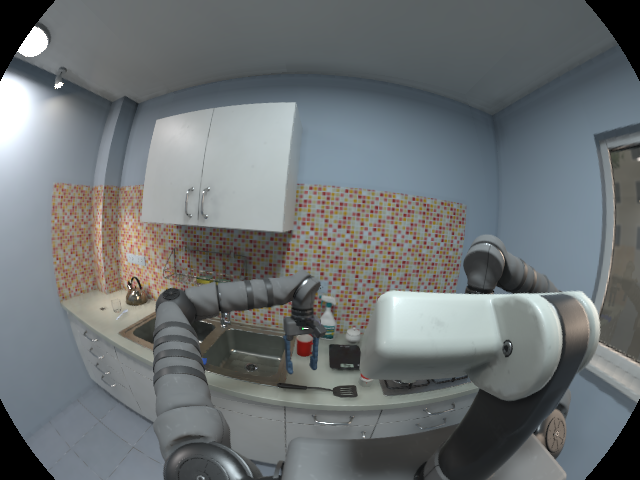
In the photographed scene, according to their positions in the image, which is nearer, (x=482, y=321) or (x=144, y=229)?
(x=482, y=321)

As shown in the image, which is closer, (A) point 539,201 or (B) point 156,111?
(A) point 539,201

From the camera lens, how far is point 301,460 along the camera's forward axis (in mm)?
131

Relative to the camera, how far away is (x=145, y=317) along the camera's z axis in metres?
1.007

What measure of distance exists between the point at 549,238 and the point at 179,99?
2.585m

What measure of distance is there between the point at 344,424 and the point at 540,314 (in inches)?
36.27

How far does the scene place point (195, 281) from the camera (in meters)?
1.159

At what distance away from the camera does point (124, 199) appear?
1209 millimetres

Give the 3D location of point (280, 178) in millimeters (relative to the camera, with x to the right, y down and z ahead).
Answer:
(-166, -258, 869)

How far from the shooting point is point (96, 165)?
1008 millimetres

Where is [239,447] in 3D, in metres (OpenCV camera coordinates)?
(-0.446, 1.149, 0.733)

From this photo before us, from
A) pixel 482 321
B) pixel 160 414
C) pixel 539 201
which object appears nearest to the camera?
pixel 482 321

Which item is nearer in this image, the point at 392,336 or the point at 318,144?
the point at 392,336

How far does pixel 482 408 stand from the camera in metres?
0.084

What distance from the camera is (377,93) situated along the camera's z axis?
111.6 centimetres

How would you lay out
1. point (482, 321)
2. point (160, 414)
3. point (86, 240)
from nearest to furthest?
point (482, 321), point (160, 414), point (86, 240)

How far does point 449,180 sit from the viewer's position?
1154mm

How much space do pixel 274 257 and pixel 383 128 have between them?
100.8 centimetres

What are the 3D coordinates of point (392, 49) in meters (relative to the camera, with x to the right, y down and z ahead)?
(0.387, -1.016, 0.782)

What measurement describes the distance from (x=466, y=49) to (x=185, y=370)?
1.543 metres

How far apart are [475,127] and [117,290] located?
3.106 m

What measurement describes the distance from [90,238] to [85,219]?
0.553 ft

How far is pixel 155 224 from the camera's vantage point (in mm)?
1219
